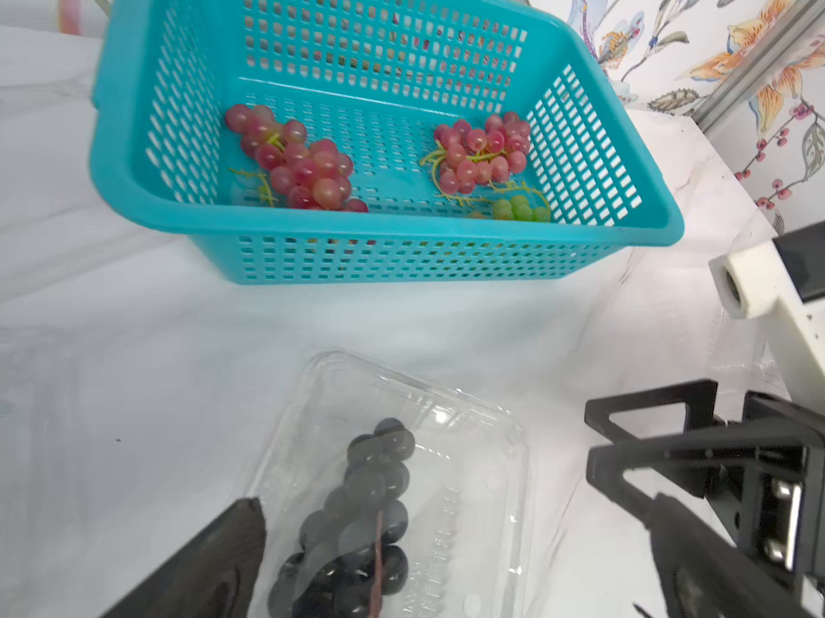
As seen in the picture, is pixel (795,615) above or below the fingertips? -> Below.
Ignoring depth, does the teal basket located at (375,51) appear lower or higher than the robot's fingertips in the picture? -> Higher.
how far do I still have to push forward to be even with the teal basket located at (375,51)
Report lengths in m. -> Approx. 0.348 metres.
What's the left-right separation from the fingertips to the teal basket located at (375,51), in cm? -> 7.4 centimetres to the left.
